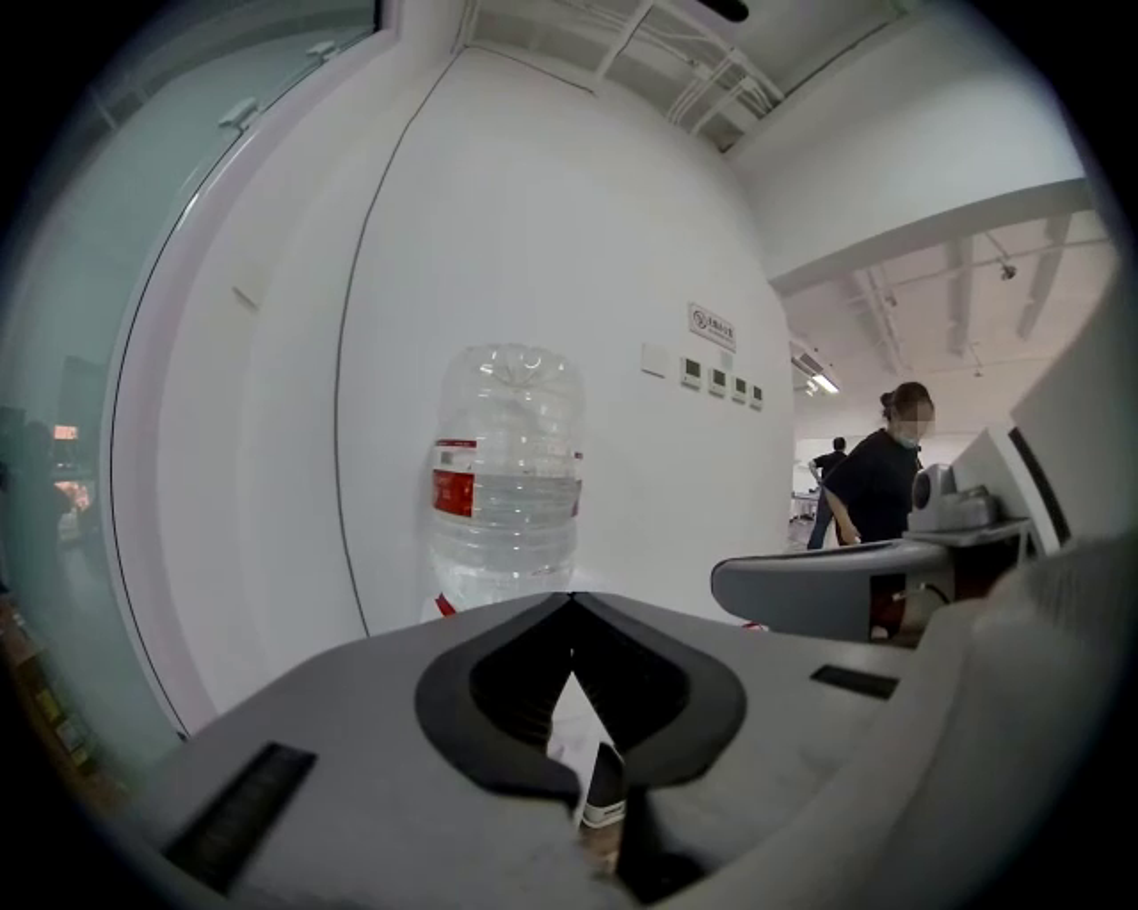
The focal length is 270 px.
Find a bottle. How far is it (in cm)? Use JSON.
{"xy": [507, 471], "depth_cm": 35.4}
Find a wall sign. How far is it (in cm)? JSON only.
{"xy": [715, 324], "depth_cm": 89.7}
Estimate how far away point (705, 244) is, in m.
0.91
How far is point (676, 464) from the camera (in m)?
0.80
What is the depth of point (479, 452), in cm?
34.8
